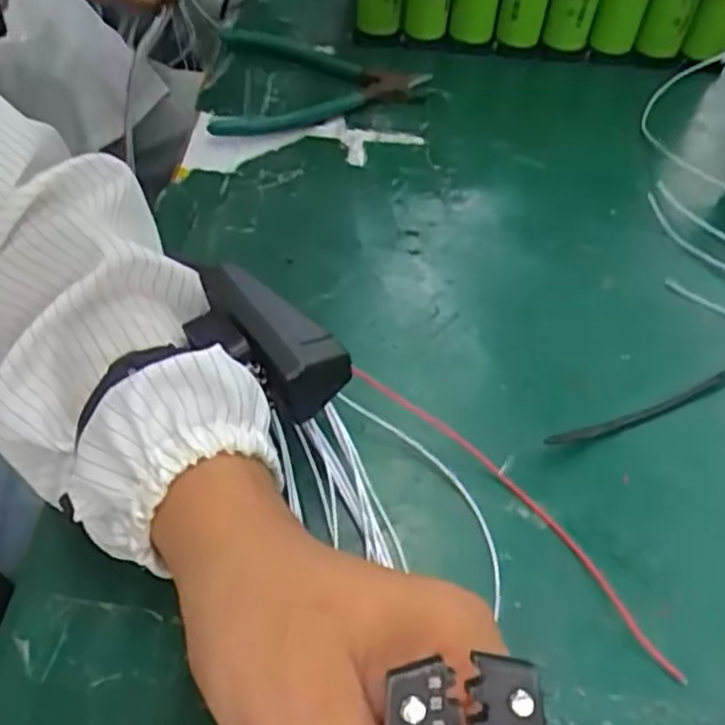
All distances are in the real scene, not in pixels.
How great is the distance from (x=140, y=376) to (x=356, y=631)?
113 millimetres

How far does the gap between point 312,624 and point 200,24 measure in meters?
0.72

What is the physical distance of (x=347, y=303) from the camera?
40.6 cm

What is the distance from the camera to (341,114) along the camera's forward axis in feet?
1.62

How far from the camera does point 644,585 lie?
319mm

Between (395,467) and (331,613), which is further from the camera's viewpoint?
(395,467)

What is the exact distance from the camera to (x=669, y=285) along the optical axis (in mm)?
432

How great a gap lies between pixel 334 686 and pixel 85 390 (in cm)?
15.9

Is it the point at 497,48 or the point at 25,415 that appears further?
the point at 497,48

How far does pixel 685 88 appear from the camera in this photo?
1.894 ft

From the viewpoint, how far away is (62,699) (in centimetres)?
28.1

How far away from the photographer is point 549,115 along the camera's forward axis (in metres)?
0.51

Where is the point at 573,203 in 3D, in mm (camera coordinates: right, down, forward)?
(133, -100, 481)

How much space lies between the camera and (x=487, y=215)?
1.473ft

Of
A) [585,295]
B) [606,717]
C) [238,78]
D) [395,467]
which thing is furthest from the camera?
[238,78]

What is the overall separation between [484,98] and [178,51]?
49.2cm

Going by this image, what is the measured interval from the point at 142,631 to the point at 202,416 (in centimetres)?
9.7

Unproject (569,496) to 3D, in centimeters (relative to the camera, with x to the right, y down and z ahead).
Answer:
(9.3, 6.0, 34.1)

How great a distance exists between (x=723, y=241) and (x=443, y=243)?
0.16 meters

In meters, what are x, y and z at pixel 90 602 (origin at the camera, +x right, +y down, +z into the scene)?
(-0.107, 0.094, 0.300)

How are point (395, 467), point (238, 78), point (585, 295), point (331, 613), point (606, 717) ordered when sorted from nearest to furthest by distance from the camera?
point (331, 613), point (606, 717), point (395, 467), point (585, 295), point (238, 78)

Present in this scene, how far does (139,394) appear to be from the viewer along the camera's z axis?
255 mm
